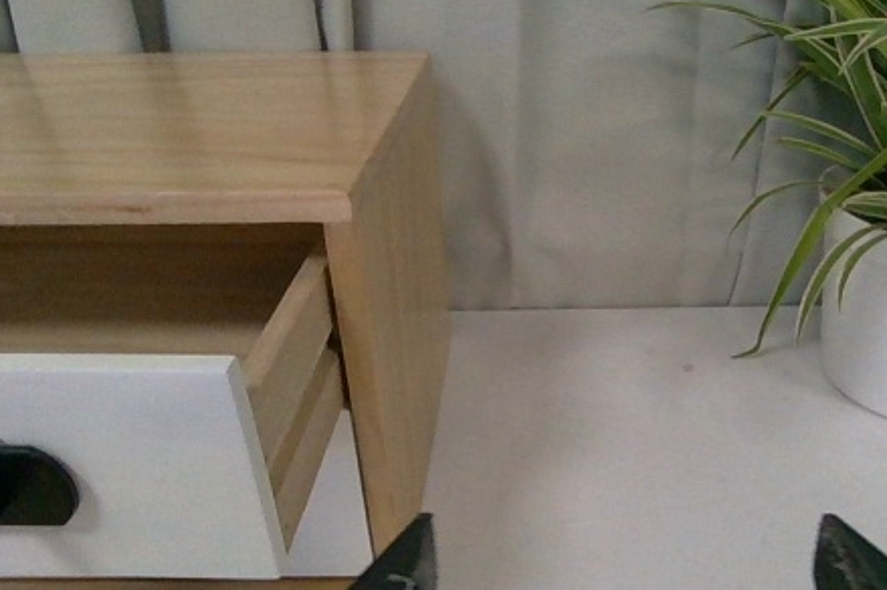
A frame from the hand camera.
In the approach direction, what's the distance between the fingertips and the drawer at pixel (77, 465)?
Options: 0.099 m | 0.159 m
0.099 m
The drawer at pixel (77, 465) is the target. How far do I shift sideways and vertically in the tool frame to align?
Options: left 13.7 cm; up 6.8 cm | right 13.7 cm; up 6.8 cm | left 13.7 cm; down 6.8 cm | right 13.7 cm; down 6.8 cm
left 13.7 cm; down 6.8 cm
